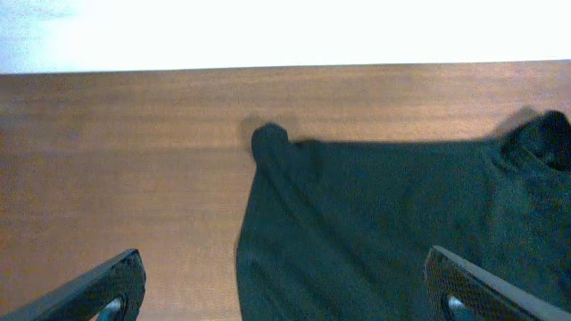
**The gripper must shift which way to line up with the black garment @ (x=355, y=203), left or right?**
That's right.

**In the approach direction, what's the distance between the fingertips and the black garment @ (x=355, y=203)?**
Looks like 288 mm.

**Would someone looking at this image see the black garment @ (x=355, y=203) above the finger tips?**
Yes.

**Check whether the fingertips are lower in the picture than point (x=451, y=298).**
No.

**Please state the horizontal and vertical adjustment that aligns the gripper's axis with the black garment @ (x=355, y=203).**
Move the gripper 103 mm right and 174 mm down.

